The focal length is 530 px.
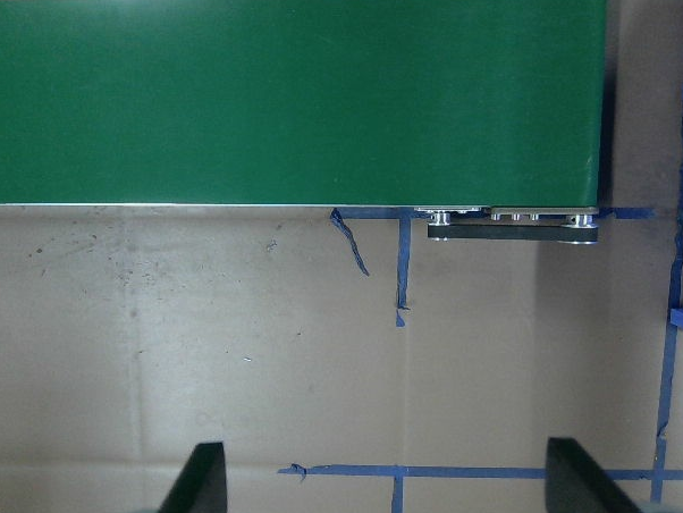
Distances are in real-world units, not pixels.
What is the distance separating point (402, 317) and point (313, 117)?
0.19 m

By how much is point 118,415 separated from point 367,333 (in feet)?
0.81

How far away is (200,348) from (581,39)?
399mm

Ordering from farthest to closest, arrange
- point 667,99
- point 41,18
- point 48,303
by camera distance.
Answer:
point 48,303
point 667,99
point 41,18

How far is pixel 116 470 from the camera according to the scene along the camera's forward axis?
0.50 metres

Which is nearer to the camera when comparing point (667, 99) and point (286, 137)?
point (286, 137)

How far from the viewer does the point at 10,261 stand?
0.48 m

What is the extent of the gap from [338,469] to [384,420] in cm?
6.4

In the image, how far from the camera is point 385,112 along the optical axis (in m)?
0.39

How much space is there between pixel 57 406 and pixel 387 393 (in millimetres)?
311

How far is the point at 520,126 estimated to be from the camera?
1.258 feet

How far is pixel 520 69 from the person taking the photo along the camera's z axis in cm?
37.9

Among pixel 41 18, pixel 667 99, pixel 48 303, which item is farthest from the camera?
pixel 48 303

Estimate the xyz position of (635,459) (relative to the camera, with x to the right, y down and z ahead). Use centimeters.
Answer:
(27.0, 18.6, 48.0)

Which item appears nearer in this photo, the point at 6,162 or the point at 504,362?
the point at 6,162

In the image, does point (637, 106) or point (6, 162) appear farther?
point (637, 106)

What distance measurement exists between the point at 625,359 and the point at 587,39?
0.28 metres

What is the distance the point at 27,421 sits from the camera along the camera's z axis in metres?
0.50

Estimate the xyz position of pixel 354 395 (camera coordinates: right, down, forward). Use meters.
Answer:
(0.012, 0.128, 0.483)

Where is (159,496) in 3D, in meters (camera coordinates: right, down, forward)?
(-0.174, 0.230, 0.503)

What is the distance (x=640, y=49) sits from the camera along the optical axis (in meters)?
0.44

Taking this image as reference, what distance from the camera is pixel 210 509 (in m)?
0.13

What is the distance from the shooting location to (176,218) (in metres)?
0.47
